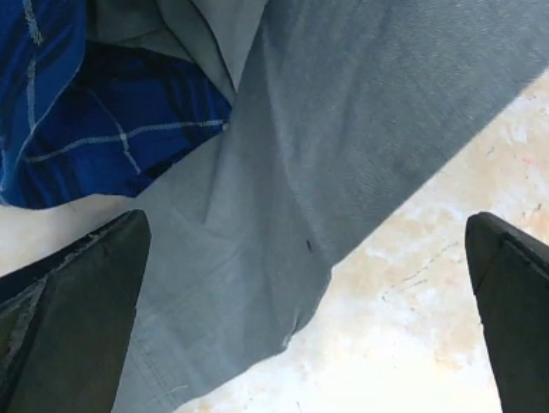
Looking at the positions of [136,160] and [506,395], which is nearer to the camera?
[506,395]

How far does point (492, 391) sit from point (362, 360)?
89 millimetres

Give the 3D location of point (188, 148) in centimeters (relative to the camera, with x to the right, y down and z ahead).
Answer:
(-4.9, -3.4, 32.0)

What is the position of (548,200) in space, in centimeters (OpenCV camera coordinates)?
(20.4, -0.5, 39.7)

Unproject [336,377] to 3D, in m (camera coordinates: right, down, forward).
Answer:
(0.038, 0.104, 0.345)

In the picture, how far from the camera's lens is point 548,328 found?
0.098 m

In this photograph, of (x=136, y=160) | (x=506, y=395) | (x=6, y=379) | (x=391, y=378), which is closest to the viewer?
(x=6, y=379)

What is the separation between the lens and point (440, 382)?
355 millimetres

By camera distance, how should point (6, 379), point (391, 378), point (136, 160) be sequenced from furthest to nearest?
point (391, 378), point (136, 160), point (6, 379)

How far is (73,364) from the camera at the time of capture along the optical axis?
0.359 feet

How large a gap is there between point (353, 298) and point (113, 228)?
24.6cm

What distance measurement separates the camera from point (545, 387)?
0.329 feet

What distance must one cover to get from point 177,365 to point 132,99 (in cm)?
15.3

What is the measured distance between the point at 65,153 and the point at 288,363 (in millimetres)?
181

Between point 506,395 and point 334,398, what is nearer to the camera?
point 506,395

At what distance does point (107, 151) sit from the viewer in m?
0.282

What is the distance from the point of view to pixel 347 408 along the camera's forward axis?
0.342m

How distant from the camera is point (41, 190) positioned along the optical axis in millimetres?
245

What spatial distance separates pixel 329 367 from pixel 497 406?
115mm

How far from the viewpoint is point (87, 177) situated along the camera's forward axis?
269mm

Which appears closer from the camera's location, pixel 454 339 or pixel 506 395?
pixel 506 395

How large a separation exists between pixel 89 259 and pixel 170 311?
21.2cm

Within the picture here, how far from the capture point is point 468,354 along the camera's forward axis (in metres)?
0.362
